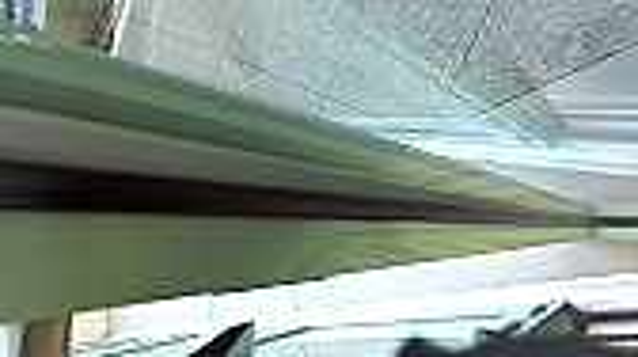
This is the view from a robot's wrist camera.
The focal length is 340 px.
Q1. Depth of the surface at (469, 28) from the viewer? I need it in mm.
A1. 1019 millimetres

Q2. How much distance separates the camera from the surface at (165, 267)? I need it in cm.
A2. 13.0 centimetres

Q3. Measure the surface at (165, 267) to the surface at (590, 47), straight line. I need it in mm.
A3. 1078 millimetres

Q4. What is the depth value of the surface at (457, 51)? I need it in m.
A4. 1.054 metres

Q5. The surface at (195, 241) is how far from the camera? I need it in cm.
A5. 13.7 centimetres

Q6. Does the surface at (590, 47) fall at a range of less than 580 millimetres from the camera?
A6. no

